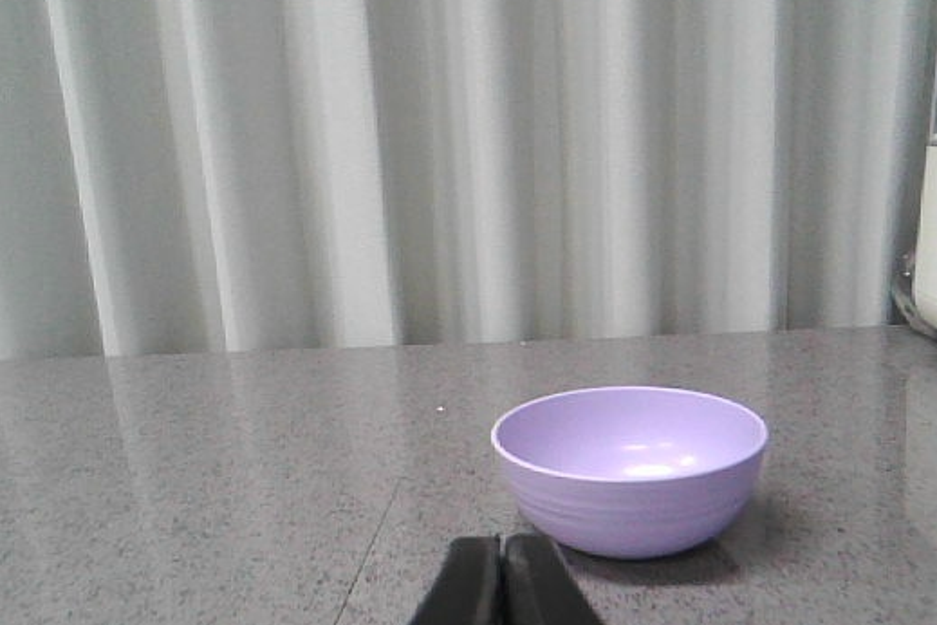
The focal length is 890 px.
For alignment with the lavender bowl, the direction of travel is right.
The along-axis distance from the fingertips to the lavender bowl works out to nine inches.
